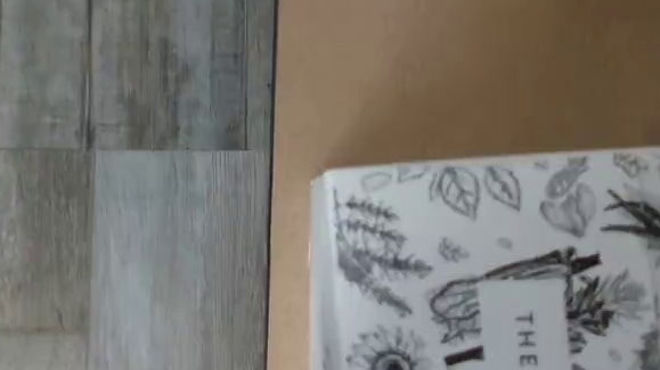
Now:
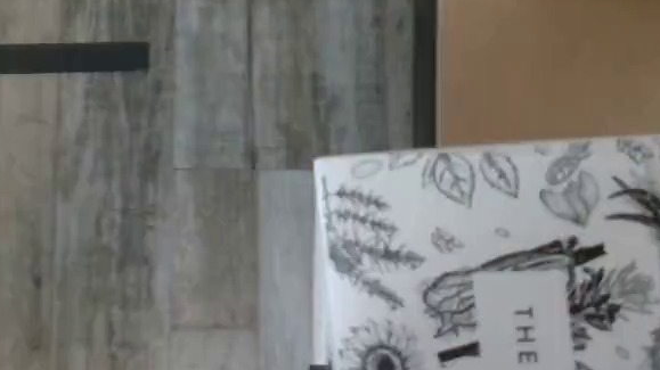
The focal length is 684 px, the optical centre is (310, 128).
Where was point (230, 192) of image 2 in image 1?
[61, 176]
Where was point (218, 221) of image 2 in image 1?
[46, 208]
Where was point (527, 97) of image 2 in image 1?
[376, 58]
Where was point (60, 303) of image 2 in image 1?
out of view
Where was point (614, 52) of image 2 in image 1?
[478, 8]
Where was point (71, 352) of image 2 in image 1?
out of view
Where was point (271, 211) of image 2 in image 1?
[109, 197]
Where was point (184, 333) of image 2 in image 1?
[2, 337]
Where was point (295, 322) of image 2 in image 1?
[133, 326]
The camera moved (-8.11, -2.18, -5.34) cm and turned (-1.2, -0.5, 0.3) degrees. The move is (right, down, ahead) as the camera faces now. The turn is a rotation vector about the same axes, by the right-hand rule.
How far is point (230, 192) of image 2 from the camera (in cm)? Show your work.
Match in image 1: (61, 176)
Lens distortion: small
Corrected for the turn = (61, 176) rotated by (1.2, 0.5, -0.3) degrees = (68, 163)
Disparity in x = 68 - 230 = -162 px
Pixels from centre = 68 - 310 = -242 px
Depth = (focal length * move right - pixels from centre * move ahead) / disparity = (684 * (-8.11) - (-242) * (-5.34)) / (-162) = (-5547.24 - 1292.28) / (-162) = -6839.52 / (-162) = 42.2 cm
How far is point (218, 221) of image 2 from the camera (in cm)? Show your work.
Match in image 1: (46, 208)
Lens distortion: small
Corrected for the turn = (46, 208) rotated by (1.2, 0.5, -0.3) degrees = (54, 195)
Disparity in x = 54 - 218 = -164 px
Pixels from centre = 54 - 310 = -256 px
Depth = (focal length * move right - pixels from centre * move ahead) / disparity = (684 * (-8.11) - (-256) * (-5.34)) / (-164) = (-5547.24 - 1367.04) / (-164) = -6914.28 / (-164) = 42.2 cm
